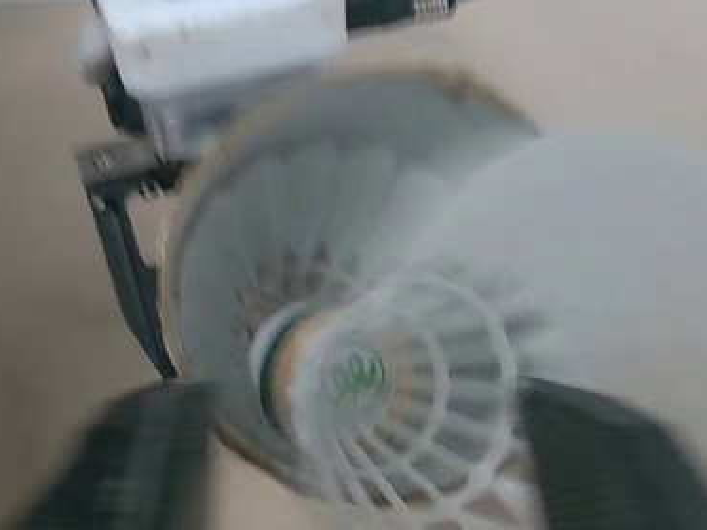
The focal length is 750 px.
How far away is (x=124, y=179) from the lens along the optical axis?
20.5 centimetres

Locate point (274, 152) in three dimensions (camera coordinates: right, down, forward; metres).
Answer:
(-0.013, -0.019, 0.128)

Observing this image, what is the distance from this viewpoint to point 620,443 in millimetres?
78

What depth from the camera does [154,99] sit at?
0.503 feet

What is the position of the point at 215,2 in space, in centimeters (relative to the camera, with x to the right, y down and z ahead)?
(-2.8, -5.3, 15.5)

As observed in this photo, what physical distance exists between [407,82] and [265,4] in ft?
0.139

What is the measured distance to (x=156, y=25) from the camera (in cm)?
14.8

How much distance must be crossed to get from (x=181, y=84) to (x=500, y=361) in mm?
84

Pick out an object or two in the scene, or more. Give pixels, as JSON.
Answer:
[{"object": "white shuttlecock", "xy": [396, 375]}]

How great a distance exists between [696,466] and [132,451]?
5.5cm

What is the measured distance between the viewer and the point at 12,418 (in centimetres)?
23.3

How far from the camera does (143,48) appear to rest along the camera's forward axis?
5.83 inches

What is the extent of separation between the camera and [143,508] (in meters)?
0.062

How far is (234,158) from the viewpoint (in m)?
0.124
